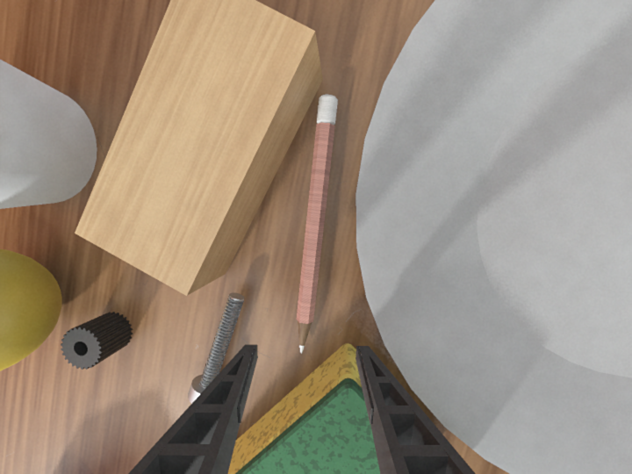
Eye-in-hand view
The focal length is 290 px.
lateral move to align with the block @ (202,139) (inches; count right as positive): -1.4
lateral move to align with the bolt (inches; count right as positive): -1.7
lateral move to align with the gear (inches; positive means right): -3.8
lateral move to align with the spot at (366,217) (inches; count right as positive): 1.0
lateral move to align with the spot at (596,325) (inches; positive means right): 5.0
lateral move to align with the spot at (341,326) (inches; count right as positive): 0.7
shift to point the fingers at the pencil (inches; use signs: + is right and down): [0.2, -1.9]
